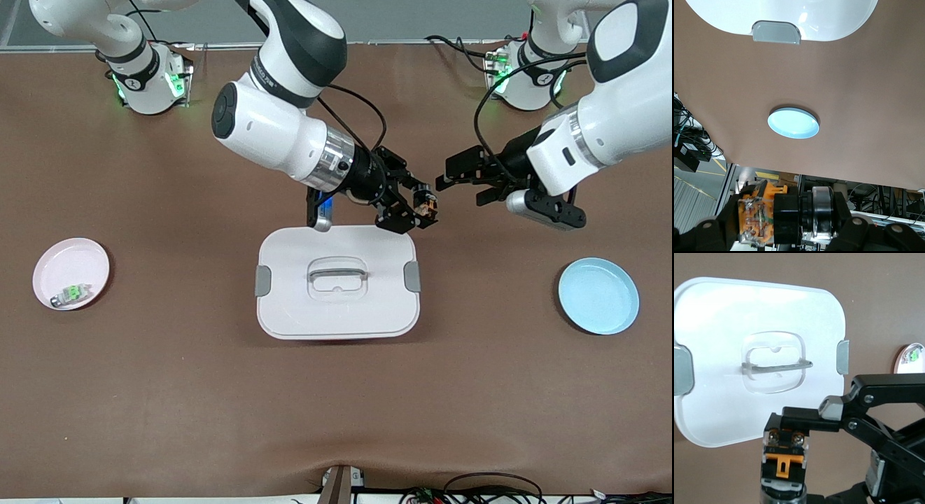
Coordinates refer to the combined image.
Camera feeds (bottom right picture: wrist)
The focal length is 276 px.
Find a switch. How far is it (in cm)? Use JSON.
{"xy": [782, 461], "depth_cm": 20.5}
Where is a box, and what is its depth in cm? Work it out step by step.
Position in the image: (728, 321)
Edge pixels: (754, 281), (754, 439)
Size in the image = 439 - 281 = 158 px
Physical size ~ 23.7 cm
Distance from the camera = focal length * physical size / size in the image = 276 * 23.7 / 158 = 41.4 cm
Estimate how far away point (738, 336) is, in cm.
39.6
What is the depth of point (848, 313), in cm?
71.7
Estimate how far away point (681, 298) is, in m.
0.34
